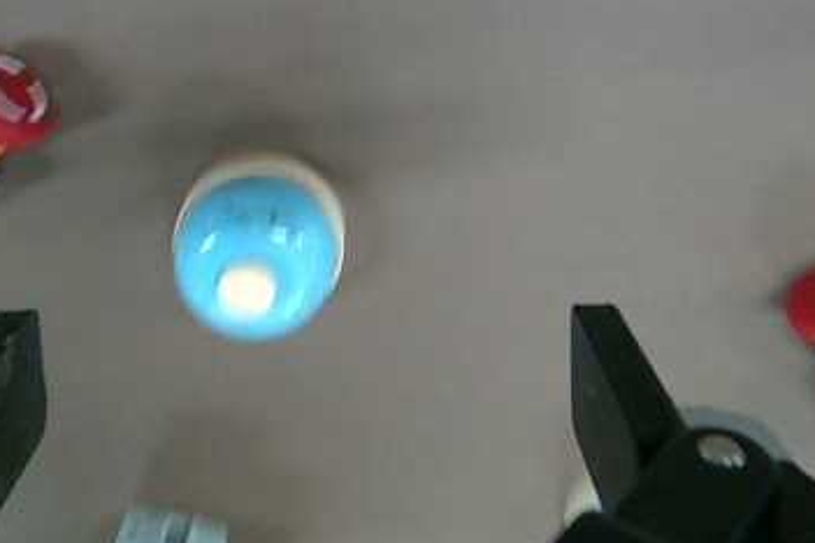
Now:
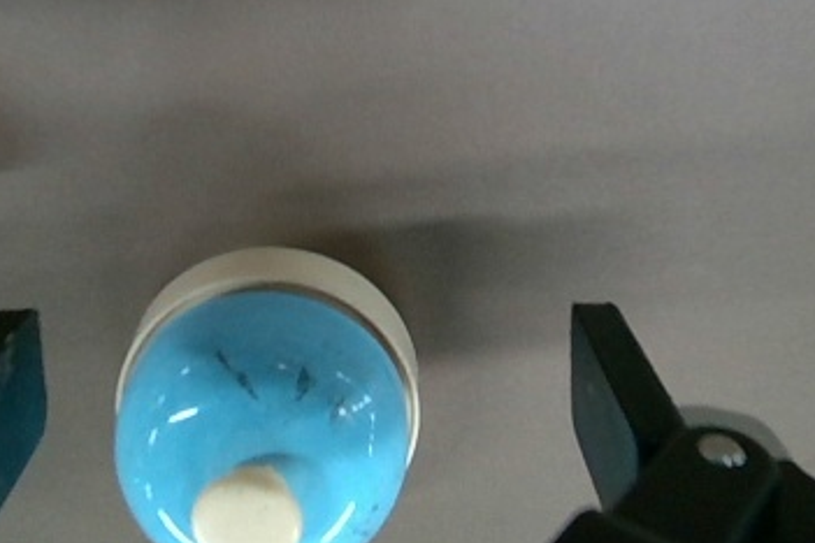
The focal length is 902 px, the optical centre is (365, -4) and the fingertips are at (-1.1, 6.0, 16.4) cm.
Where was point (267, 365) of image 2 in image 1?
[254, 215]
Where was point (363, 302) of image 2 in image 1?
[314, 183]
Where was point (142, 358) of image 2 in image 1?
[185, 219]
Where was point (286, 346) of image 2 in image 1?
[265, 205]
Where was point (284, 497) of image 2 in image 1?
[265, 279]
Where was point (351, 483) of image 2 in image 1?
[302, 275]
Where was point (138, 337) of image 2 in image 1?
[182, 209]
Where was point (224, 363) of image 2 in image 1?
[229, 215]
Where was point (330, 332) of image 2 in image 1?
[291, 198]
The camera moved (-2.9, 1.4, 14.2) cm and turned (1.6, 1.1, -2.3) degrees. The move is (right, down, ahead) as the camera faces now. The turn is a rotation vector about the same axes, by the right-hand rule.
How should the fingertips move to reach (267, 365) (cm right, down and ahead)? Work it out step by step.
Same point in image 1: (254, 215)
Lens distortion: small
Corrected for the turn = (254, 215) rotated by (-1.6, -1.1, 2.3) degrees = (226, 237)
Shift in y = 237 - 365 = -128 px
Pixels from centre = 237 - (-4) = 241 px
Depth = (focal length * move down - pixels from centre * move ahead) / shift = (902 * 1.4 - 241 * 14.2) / (-128) = (1262.8 - 3422.2) / (-128) = -2159.4 / (-128) = 16.9 cm
Right of the camera = (x - centre x) * depth / focal length = (267 - 365) * 16.9 / 902 = -1.8 cm
Down from the camera = (y - centre y) * depth / focal length = (365 - (-4)) * 16.9 / 902 = 6.9 cm
Offset = (right, down, depth) - fingertips = (-1.8, 6.9, 16.9) - (-1.1, 6.0, 16.4) = (-0.7, 0.9, 0.5) cm
Would the fingertips close on that exact spot? maybe
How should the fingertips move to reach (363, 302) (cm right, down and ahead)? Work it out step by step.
Same point in image 1: (314, 183)
Lens distortion: small
Corrected for the turn = (314, 183) rotated by (-1.6, -1.1, 2.3) degrees = (288, 207)
Shift in y = 207 - 302 = -95 px
Pixels from centre = 207 - (-4) = 211 px
Depth = (focal length * move down - pixels from centre * move ahead) / shift = (902 * 1.4 - 211 * 14.2) / (-95) = (1262.8 - 2996.2) / (-95) = -1733.4 / (-95) = 18.2 cm
Right of the camera = (x - centre x) * depth / focal length = (363 - 365) * 18.2 / 902 = 0.0 cm
Down from the camera = (y - centre y) * depth / focal length = (302 - (-4)) * 18.2 / 902 = 6.2 cm
Offset = (right, down, depth) - fingertips = (0.0, 6.2, 18.2) - (-1.1, 6.0, 16.4) = (1.1, 0.2, 1.8) cm
Would the fingertips close on that exact spot? no
